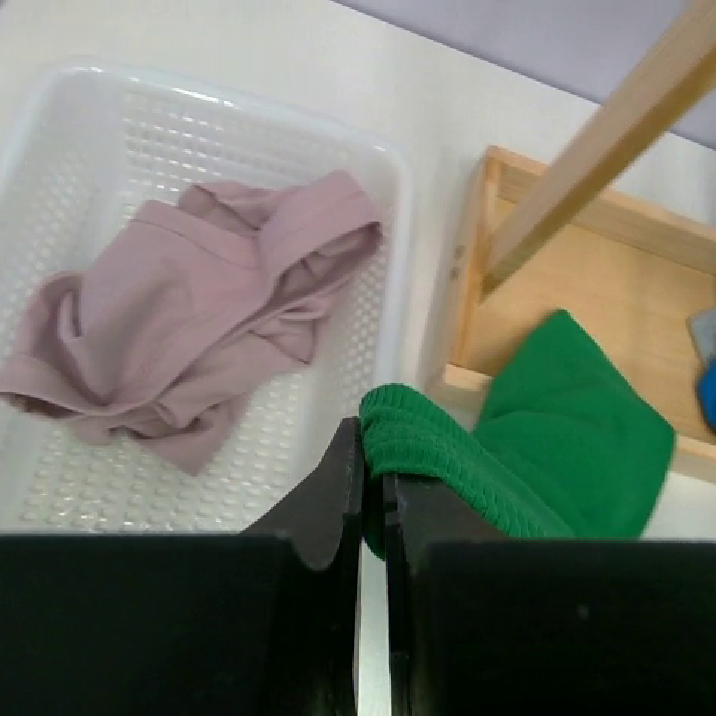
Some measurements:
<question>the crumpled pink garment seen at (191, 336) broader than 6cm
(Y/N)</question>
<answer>Y.</answer>
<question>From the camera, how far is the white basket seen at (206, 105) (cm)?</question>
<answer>40.9cm.</answer>
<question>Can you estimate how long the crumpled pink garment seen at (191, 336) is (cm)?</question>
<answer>25.2cm.</answer>
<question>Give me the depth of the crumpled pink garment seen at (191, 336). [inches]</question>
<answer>15.5in.</answer>
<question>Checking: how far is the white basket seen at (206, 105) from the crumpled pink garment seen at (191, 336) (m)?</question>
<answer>0.165m.</answer>
